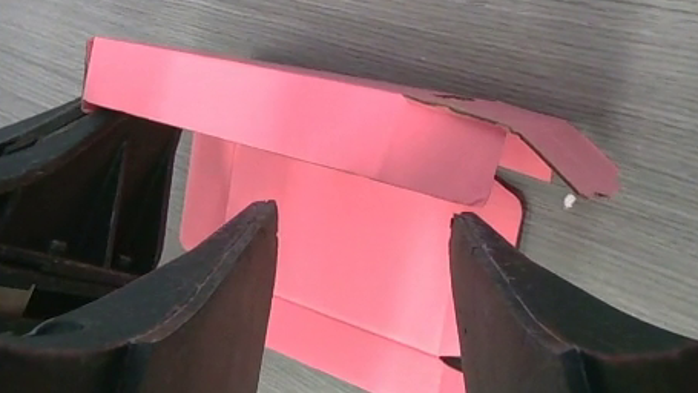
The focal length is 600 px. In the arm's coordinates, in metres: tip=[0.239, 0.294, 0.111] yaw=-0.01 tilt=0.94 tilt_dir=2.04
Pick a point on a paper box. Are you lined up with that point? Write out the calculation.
Paper box: at (367, 166)
Going straight down, the gripper lands at: (490, 183)
Offset right in the picture ≈ -0.003 m
Offset up in the picture ≈ 0.013 m
Picture right, in the arm's axes = (cos(yaw), sin(yaw)) = (cos(-0.01), sin(-0.01)) = (1.000, -0.010)
Picture up, in the arm's axes = (-sin(yaw), cos(yaw)) = (0.010, 1.000)
Move = offset right · picture right + offset up · picture up = -0.003 · (1.000, -0.010) + 0.013 · (0.010, 1.000) = (-0.003, 0.013) m
Goal = tip + move = (0.239, 0.294) + (-0.003, 0.013) = (0.236, 0.307) m
Distance to move = √((-0.003)² + 0.013²) = 0.013 m
Lined up (within 0.02 m)? 0.013 < 0.02, so yes
